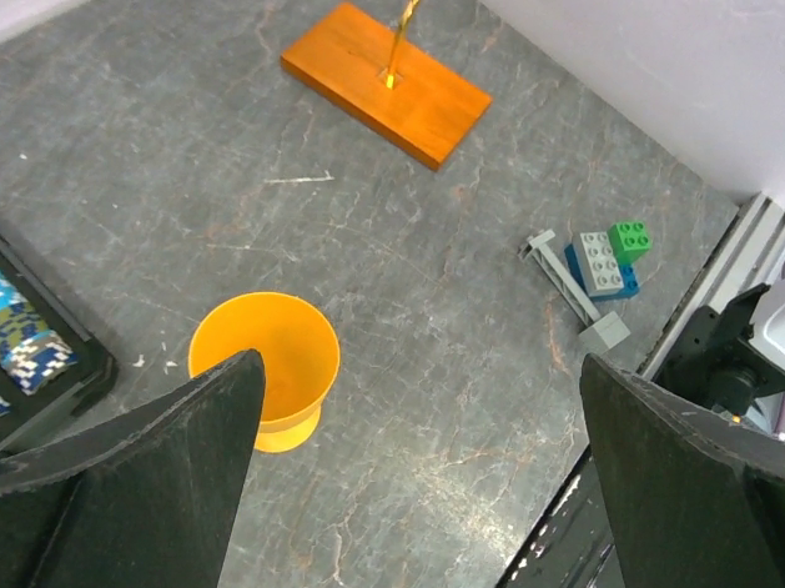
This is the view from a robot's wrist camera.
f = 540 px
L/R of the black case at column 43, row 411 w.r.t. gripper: left
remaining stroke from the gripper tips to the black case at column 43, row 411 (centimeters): 10.3
